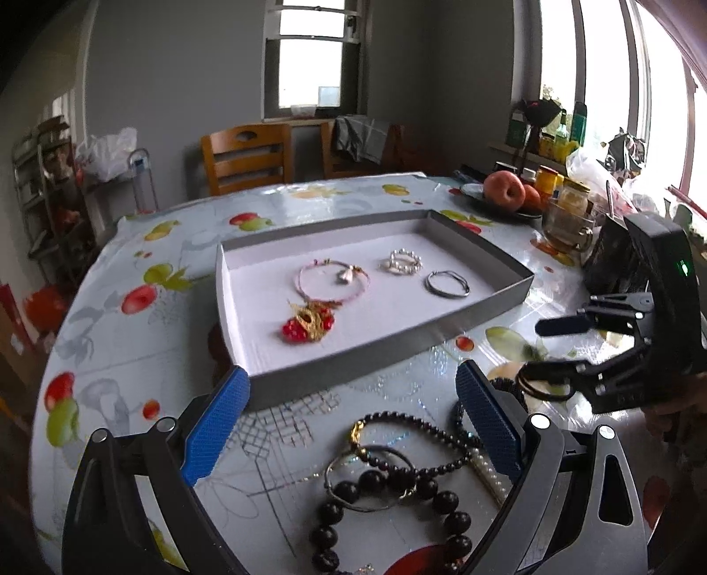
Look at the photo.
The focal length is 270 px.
Q: Tell me how far into the scene the red-and-gold ornament at (308, 325) sits, measured from the camera. Roughly is fine. Answer in a sentence.
A: The estimated depth of the red-and-gold ornament at (308, 325) from the camera is 21 cm.
Q: If you stretched a string from the fruit-print cover at (133, 354) straight to the red-and-gold ornament at (308, 325), how long would it be? Roughly is fine. Answer in a sentence.
A: Going straight from the fruit-print cover at (133, 354) to the red-and-gold ornament at (308, 325) covers 17 cm.
Q: What's the straight distance from the shallow grey tray at (482, 310) over to the point at (144, 137)? Roughly is fine. Answer in a sentence.
A: The distance separating the shallow grey tray at (482, 310) and the point at (144, 137) is roughly 139 cm.
Q: How far does the camera sit from the shallow grey tray at (482, 310)? Roughly is fine. Answer in a sentence.
A: The camera's distance to the shallow grey tray at (482, 310) comes out to 22 cm.
Q: From the camera's viewpoint, is the point at (144, 151) closer in than the point at (288, 424)? Write 1 for yes and 0 for no.
A: 0
Q: Which is nearest the camera out of the fruit-print cover at (133, 354) and the point at (336, 159)? Answer in a sentence.
A: Weighing the fruit-print cover at (133, 354) against the point at (336, 159) for camera distance, the nearer is the fruit-print cover at (133, 354).
Q: Depth to the point at (300, 220), please. Roughly is fine. Answer in a sentence.
A: The range from the camera to the point at (300, 220) is 41 cm.
Q: Tell me how far into the scene the point at (408, 153) sits, measured from the camera. Roughly is fine. Answer in a sentence.
A: Relative to the camera, the point at (408, 153) sits at a depth of 120 cm.
